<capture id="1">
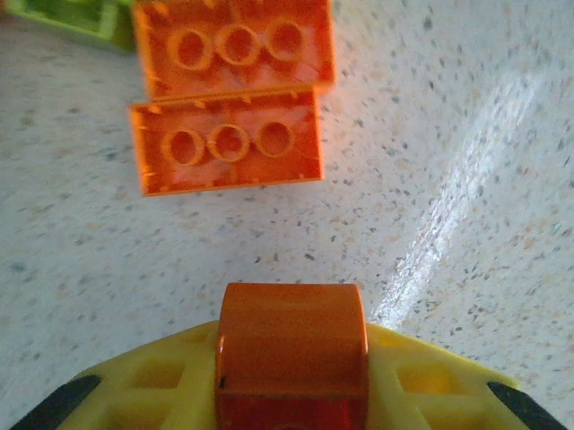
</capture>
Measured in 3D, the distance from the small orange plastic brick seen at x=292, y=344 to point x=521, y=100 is 5 in.
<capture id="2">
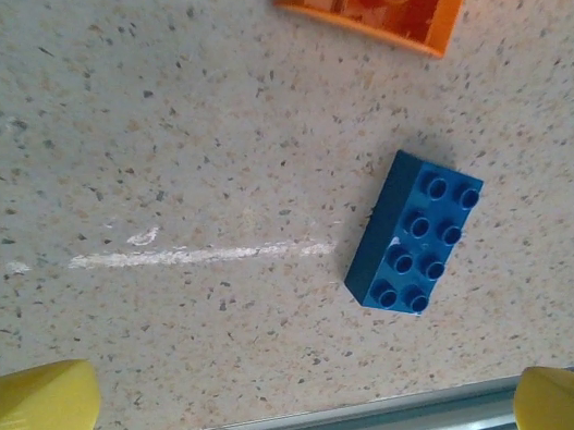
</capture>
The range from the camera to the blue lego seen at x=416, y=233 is 6 in.
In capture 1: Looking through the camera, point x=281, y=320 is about 3 in away.
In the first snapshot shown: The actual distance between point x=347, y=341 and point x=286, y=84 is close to 3 in.
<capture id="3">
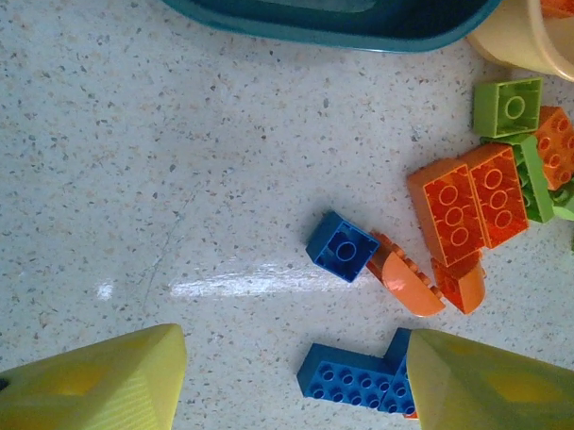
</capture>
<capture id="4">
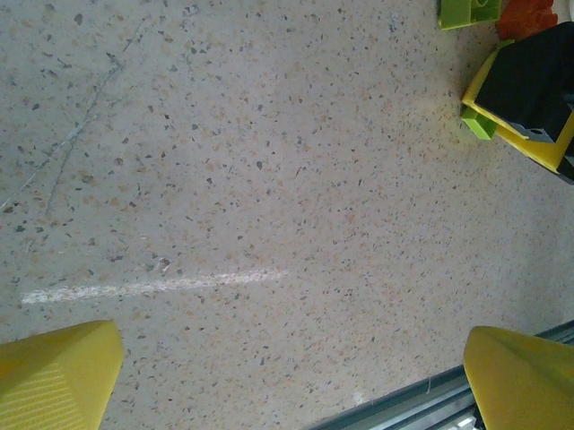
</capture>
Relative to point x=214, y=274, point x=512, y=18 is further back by 2 in.
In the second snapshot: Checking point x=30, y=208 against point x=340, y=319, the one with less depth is point x=30, y=208.
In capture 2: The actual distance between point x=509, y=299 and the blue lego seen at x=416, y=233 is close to 4 in.
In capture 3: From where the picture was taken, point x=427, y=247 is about 10 in away.
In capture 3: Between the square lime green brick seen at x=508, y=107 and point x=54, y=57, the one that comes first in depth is point x=54, y=57.
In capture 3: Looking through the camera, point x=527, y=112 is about 9 in away.
